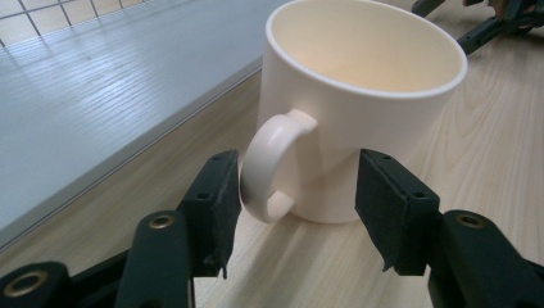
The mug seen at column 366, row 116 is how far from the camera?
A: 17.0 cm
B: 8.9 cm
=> B: 8.9 cm
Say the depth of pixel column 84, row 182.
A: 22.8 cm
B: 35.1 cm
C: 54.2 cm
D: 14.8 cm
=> D: 14.8 cm
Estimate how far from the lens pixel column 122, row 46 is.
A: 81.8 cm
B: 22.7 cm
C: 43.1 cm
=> B: 22.7 cm
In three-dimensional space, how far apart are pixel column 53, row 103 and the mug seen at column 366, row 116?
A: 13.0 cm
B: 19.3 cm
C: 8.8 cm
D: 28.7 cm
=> B: 19.3 cm
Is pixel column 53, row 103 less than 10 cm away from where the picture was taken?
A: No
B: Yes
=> A: No
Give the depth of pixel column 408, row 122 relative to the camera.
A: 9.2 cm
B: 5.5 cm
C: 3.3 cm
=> A: 9.2 cm
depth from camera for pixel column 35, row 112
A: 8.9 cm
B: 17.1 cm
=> B: 17.1 cm
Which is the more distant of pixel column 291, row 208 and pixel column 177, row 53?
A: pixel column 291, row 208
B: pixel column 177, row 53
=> B: pixel column 177, row 53
